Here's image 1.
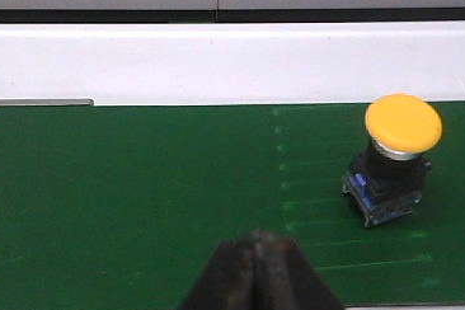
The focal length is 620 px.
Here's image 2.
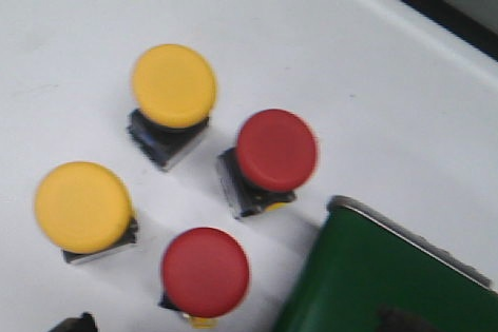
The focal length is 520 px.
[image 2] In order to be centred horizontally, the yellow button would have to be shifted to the right.
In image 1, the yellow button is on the right.
